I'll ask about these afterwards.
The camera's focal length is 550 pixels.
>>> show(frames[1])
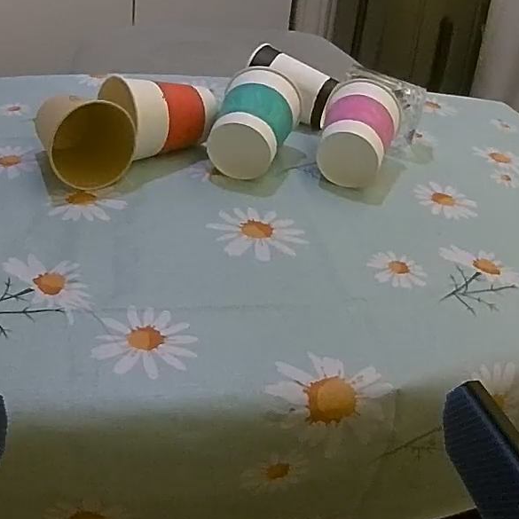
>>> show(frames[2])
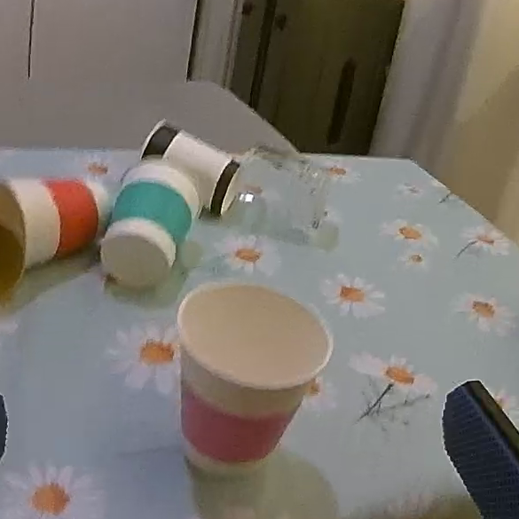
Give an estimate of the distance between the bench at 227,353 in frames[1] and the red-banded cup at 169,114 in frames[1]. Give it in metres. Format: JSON {"value_m": 0.227}
